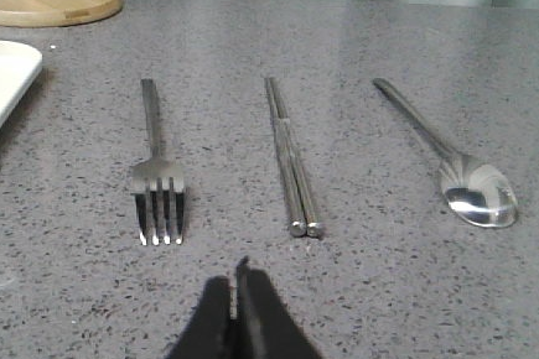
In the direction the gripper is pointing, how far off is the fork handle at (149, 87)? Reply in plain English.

Projected onto the approach axis, the distance from the fingertips to the fork handle at (149, 87) comes to 11.4 inches.

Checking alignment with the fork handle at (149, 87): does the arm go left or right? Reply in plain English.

With the gripper as reference, the fork handle at (149, 87) sits to the left.

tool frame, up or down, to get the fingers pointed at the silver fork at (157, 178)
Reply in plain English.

To aim directly at the silver fork at (157, 178), the end effector must shift, in its own frame, down.

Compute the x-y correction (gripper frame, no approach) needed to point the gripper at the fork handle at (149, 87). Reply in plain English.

In the gripper frame, pointing the fingers straight at the fork handle at (149, 87) calls for a shift of 2.2 inches to the left and 1.1 inches down.

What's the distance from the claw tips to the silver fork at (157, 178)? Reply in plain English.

Measured at the fingertips, my distance to the silver fork at (157, 178) is 7.0 inches.

